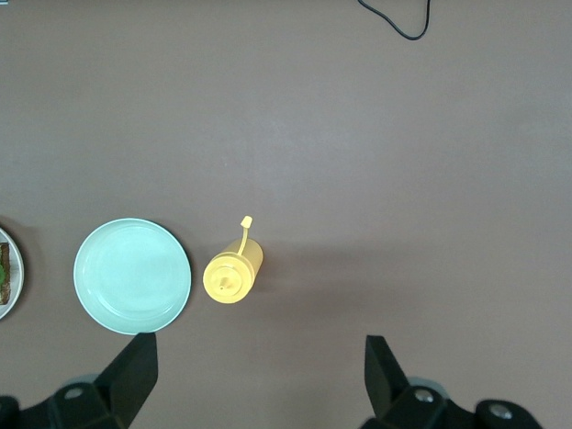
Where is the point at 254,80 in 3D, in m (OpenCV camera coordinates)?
(-0.052, -0.222, 0.588)

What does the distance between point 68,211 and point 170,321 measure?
0.26 metres

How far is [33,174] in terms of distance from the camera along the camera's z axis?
1.993 feet

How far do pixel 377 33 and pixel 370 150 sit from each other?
19.1 centimetres

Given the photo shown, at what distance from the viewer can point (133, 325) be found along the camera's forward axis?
60.7 cm

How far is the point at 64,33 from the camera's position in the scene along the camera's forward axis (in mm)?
589

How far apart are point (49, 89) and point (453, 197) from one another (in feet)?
2.31

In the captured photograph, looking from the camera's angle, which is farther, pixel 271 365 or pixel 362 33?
pixel 271 365

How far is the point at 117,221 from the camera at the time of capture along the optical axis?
0.58m

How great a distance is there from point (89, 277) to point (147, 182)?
7.49 inches

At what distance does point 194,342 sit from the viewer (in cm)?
62.3

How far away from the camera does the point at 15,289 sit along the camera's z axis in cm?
60.7

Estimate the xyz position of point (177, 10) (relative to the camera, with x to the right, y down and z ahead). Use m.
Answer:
(-0.179, -0.336, 0.582)

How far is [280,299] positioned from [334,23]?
469 millimetres

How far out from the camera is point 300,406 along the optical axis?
627mm

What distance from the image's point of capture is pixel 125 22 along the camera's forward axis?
23.05 inches

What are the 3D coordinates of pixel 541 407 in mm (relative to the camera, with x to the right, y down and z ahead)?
(449, 339, 617)

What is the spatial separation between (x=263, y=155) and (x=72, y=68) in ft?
1.16

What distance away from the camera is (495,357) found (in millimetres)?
613
